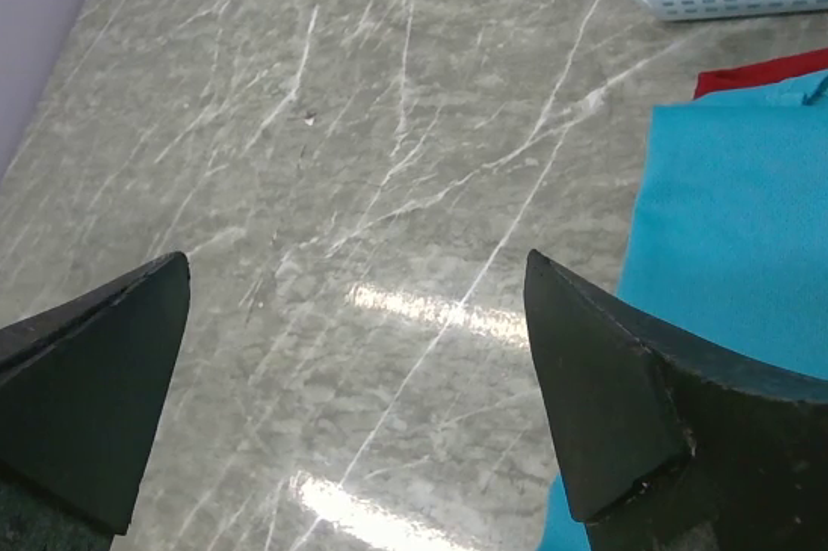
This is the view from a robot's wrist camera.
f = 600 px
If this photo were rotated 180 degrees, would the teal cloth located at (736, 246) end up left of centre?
yes
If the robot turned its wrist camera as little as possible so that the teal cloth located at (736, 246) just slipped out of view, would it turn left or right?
left
